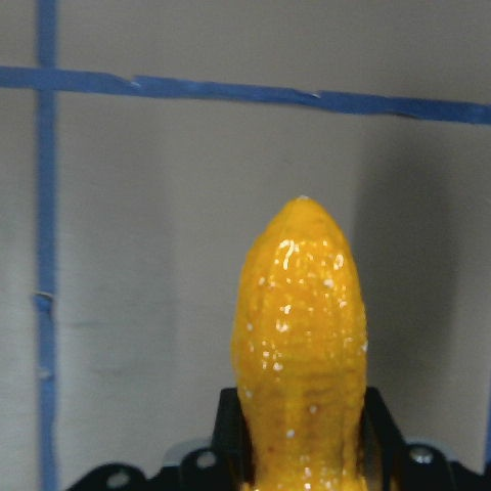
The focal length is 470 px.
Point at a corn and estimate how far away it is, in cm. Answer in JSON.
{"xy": [299, 337], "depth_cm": 13.7}
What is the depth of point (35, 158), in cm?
23.0
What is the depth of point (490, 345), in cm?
24.6
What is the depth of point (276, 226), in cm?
15.2
